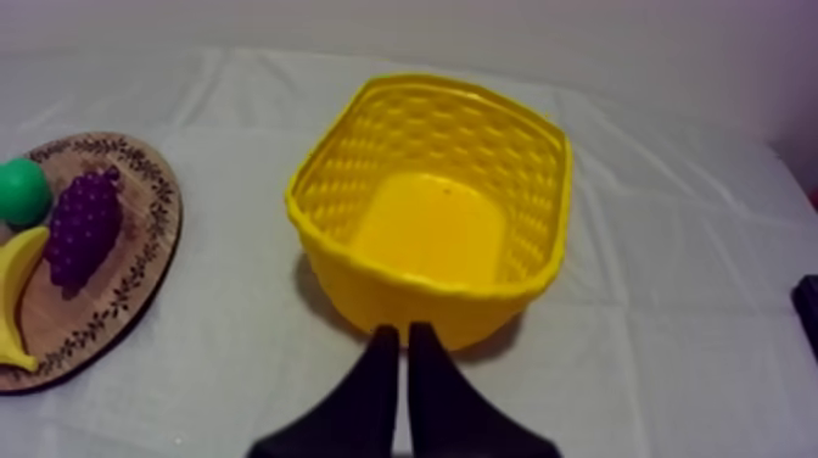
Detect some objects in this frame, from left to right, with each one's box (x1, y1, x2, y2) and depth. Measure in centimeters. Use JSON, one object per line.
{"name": "brown wooden plate", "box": [0, 133, 181, 395], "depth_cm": 28.5}
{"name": "green ball", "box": [0, 158, 51, 227], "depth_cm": 32.8}
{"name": "purple grape bunch", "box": [45, 167, 123, 290], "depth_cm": 31.8}
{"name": "yellow plastic basket", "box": [286, 76, 572, 350], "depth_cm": 44.3}

